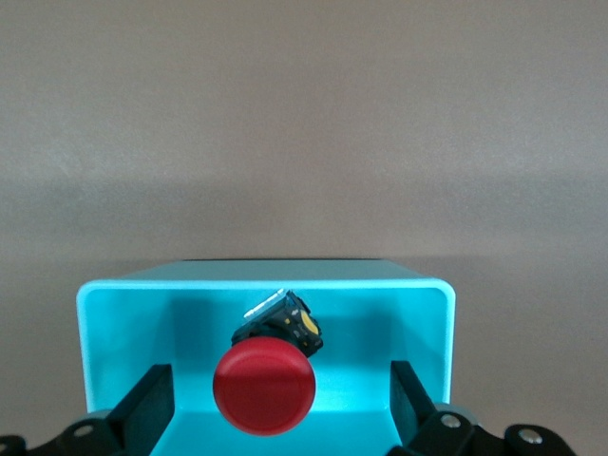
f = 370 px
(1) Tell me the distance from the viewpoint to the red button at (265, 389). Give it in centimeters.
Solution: About 14.4 centimeters.
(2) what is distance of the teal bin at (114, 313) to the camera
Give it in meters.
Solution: About 0.166 meters.
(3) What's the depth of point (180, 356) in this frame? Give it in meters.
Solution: About 0.225 meters.
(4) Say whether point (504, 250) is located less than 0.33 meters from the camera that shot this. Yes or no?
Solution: Yes.
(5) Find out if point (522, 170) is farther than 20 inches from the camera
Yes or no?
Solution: No.
